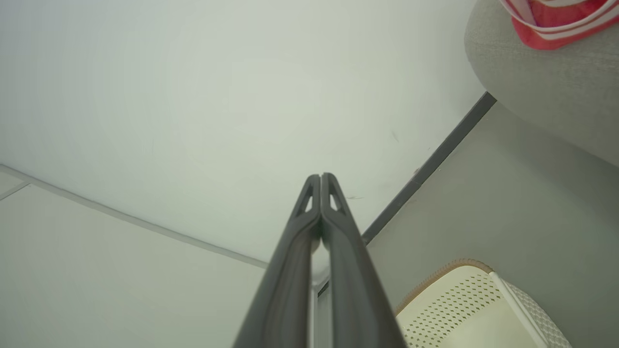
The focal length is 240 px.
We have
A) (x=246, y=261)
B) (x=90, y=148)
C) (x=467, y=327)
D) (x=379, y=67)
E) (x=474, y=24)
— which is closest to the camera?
(x=474, y=24)

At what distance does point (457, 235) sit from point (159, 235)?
112.2 centimetres

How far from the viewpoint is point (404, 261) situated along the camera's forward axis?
2.612ft

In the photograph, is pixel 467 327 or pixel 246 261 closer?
pixel 467 327

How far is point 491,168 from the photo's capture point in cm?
64.8

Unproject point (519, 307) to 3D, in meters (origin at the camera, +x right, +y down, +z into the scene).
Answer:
(0.326, 0.179, 0.358)

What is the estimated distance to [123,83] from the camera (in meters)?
0.68

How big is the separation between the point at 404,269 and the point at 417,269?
2.10 inches

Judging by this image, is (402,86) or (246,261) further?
(246,261)

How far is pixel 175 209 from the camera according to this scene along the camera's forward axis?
93.1cm

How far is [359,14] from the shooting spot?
59.6cm

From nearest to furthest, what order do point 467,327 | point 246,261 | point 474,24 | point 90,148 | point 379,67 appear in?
point 474,24 → point 467,327 → point 379,67 → point 90,148 → point 246,261

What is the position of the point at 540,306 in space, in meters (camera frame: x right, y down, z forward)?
(0.443, 0.218, 0.438)

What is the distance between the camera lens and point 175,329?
0.81 metres

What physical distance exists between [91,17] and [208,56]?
310 mm

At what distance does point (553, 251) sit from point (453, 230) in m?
0.24

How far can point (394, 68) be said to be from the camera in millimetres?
666

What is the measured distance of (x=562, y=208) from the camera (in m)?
0.47

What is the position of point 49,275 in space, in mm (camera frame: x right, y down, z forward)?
(-747, 236, 647)

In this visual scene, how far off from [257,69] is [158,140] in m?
0.41

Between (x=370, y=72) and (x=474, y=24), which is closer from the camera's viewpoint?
(x=474, y=24)

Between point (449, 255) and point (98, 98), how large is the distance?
1127mm

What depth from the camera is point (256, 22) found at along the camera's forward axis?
0.60m
